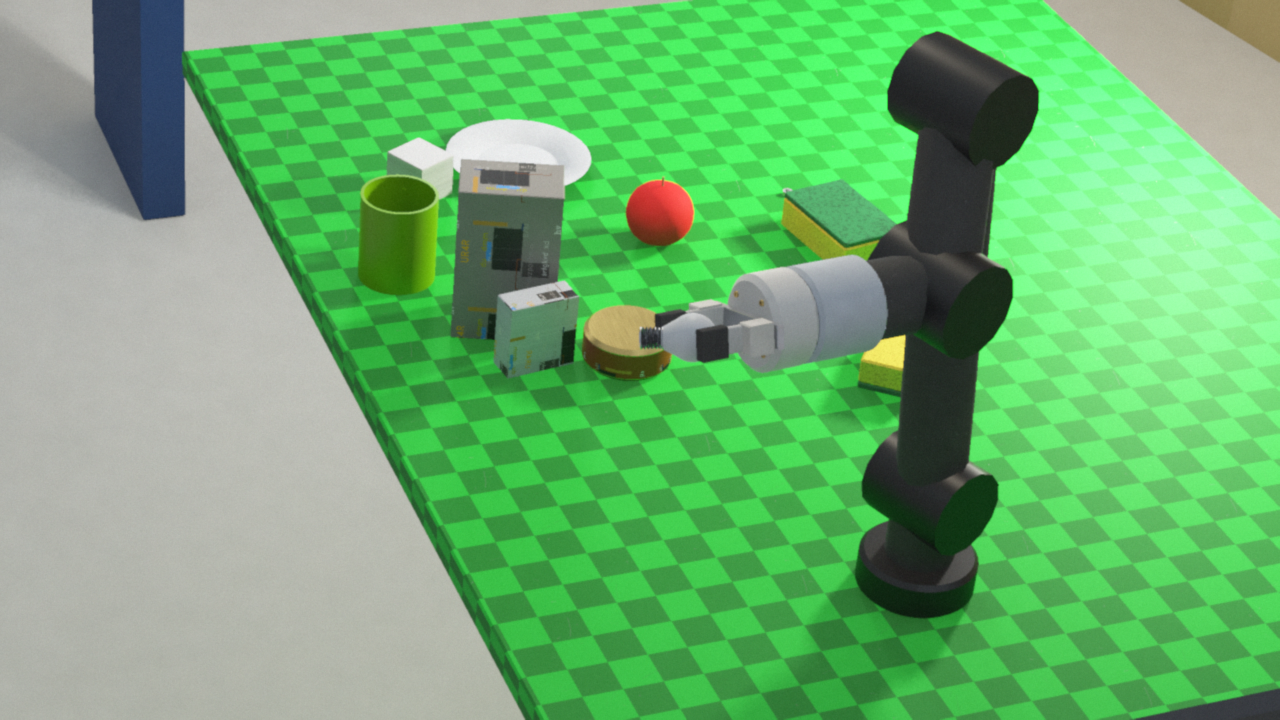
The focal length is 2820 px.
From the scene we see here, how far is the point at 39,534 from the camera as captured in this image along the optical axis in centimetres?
387.2

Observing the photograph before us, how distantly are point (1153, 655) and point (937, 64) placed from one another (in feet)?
1.88

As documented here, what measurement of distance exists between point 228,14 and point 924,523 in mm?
3160

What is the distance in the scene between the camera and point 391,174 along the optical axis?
9.448ft

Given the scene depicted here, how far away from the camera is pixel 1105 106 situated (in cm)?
318.7

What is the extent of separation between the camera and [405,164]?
2.86 metres

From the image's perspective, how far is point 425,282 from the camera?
2739 millimetres

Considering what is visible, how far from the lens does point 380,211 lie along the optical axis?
2.68m

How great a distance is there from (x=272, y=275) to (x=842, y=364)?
195.0 centimetres

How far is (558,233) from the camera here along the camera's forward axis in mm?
2614

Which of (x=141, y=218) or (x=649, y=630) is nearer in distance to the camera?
(x=649, y=630)

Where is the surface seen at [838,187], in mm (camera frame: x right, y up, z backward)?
(204, 177, -2902)

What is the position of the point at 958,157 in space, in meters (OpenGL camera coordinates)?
(0.237, 0.151, -2.100)

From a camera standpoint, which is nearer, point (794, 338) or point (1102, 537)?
point (794, 338)

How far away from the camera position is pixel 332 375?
425.6 cm

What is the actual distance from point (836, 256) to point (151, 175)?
1.98 metres

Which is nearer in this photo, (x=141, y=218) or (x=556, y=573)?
(x=556, y=573)
